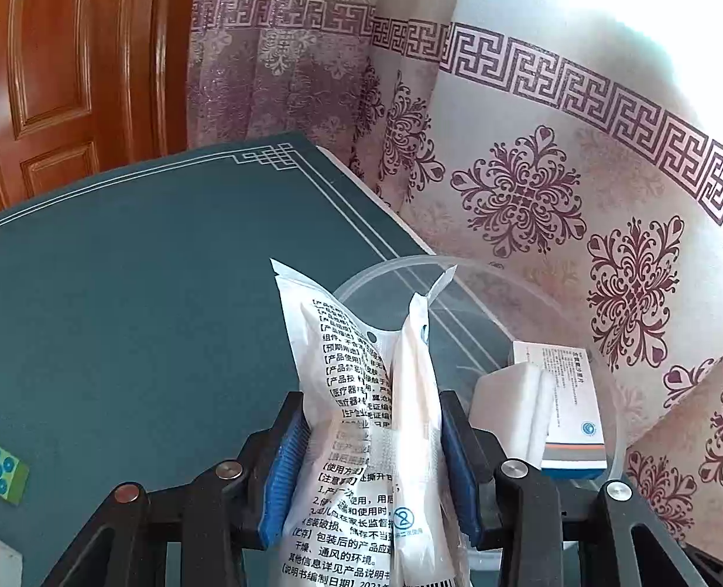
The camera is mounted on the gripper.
Q: For my depth test, please say which of point (167, 73) and point (469, 286) is the farther object.
A: point (167, 73)
Q: Which of these two is further from the camera: point (349, 361), point (636, 233)?
A: point (636, 233)
Q: Who is nearer to the camera, point (503, 508) or point (247, 400)?
A: point (503, 508)
Q: Depth of point (136, 244) from the viewer?
A: around 0.280 meters
Q: Q: distance between point (636, 233) and point (247, 400)?
A: around 0.318 meters
